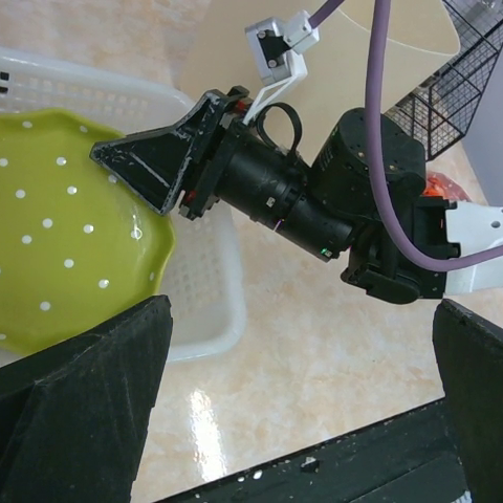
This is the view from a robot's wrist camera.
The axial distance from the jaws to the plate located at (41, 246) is 15.8 centimetres.
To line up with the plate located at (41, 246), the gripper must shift left.
